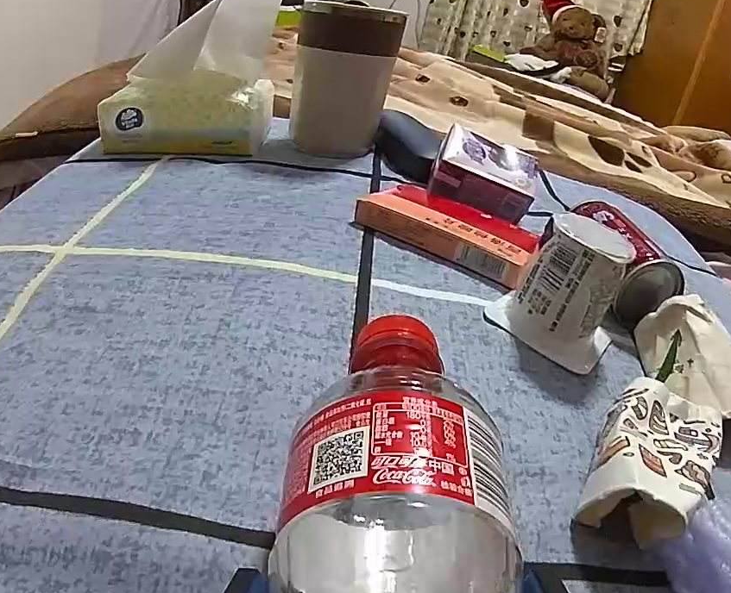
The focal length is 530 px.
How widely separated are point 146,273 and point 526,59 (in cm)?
248.6

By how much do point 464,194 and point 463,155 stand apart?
28mm

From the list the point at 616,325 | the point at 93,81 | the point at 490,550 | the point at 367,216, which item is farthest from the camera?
the point at 93,81

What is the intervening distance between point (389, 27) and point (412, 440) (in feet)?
1.25

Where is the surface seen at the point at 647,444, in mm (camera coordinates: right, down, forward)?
(104, 50, 170)

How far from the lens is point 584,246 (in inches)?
8.84

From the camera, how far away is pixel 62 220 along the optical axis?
11.58 inches

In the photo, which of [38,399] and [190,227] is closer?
[38,399]

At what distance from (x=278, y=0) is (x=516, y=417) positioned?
378mm

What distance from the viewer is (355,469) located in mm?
107

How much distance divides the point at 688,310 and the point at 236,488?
24.3 cm

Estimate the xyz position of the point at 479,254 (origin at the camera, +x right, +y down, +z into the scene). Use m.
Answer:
(0.063, -0.025, 0.297)

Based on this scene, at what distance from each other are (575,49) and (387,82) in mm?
2358

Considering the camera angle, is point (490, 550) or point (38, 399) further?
point (38, 399)

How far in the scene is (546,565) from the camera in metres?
0.15

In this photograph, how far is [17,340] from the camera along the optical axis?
0.20 meters

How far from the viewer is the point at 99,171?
1.199 ft

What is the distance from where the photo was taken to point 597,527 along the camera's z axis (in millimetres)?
164

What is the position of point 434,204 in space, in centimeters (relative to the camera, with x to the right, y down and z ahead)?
(4.3, -6.0, 33.7)

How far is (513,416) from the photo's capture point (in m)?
0.21

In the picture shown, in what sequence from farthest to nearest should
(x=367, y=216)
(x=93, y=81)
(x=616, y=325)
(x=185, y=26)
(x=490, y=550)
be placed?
(x=93, y=81) > (x=185, y=26) > (x=367, y=216) > (x=616, y=325) > (x=490, y=550)

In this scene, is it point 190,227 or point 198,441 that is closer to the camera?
point 198,441

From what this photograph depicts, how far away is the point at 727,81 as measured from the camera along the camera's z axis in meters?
1.67
